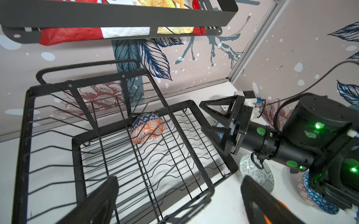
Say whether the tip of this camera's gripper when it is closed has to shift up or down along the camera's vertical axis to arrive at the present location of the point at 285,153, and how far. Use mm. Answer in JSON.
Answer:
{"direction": "down", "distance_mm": 20}

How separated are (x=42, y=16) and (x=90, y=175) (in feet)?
1.16

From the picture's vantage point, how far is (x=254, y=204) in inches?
3.11

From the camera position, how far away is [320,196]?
1.259 ft

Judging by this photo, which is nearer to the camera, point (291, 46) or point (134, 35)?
point (134, 35)

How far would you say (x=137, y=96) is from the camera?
0.56 meters

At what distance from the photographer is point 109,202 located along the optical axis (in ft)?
0.28

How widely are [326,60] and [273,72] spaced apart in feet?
0.58

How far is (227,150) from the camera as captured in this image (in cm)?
29.4

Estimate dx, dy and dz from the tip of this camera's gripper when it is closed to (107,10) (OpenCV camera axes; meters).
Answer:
(-0.098, -0.178, 0.079)

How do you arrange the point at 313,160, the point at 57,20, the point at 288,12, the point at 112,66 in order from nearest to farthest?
1. the point at 57,20
2. the point at 313,160
3. the point at 112,66
4. the point at 288,12

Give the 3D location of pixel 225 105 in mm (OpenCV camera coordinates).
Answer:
(102, -8, 279)

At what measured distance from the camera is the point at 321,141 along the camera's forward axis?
181 millimetres

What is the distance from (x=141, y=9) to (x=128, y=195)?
0.41m

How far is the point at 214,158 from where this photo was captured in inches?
18.18

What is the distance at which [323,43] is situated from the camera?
0.45 metres

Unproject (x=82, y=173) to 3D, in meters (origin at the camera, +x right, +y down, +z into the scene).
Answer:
(-0.249, 0.156, 0.327)

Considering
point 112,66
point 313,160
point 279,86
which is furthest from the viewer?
point 279,86

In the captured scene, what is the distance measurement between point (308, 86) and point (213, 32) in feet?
1.63

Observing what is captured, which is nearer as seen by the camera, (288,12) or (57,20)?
(57,20)

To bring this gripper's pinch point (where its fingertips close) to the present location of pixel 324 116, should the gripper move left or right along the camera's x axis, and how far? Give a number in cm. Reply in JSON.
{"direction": "right", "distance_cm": 19.2}

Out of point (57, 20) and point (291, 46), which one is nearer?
point (57, 20)

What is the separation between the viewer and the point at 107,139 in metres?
0.41

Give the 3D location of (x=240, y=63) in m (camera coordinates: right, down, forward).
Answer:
(0.359, -0.249, 0.736)

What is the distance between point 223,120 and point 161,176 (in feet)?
0.91

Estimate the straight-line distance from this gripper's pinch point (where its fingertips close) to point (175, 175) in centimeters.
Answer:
34.4

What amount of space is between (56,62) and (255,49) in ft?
2.67
